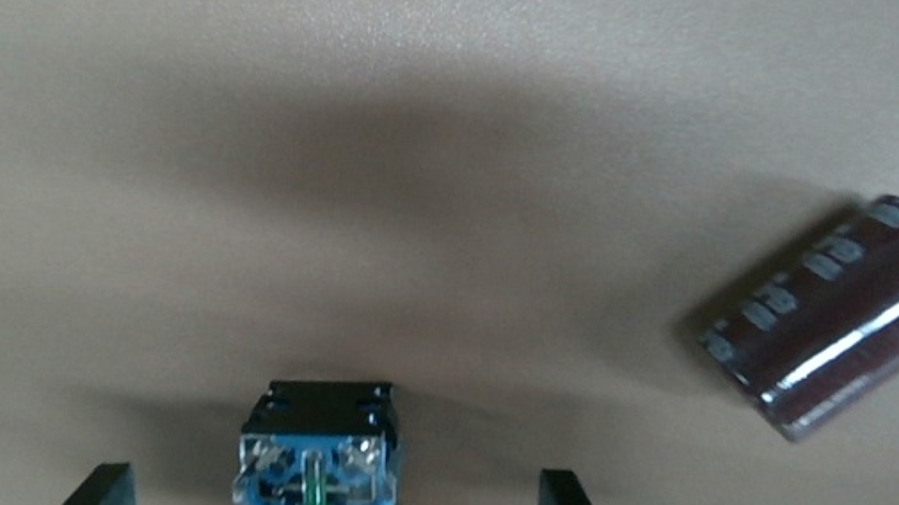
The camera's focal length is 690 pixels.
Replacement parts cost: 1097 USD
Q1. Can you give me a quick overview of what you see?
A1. A dark maroon cylinder with pale markings lies at the right edge, partly out of view. Near the bottom is a small part with a black top and a clear, bluish body, between two dark gripper fingertips. Everything is against a plain surface with soft shadows.

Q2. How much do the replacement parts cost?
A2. 1097 USD

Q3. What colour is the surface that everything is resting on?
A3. Beige-grey

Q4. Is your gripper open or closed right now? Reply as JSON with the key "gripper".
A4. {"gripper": "open"}

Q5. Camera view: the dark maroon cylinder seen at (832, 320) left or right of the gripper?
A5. right

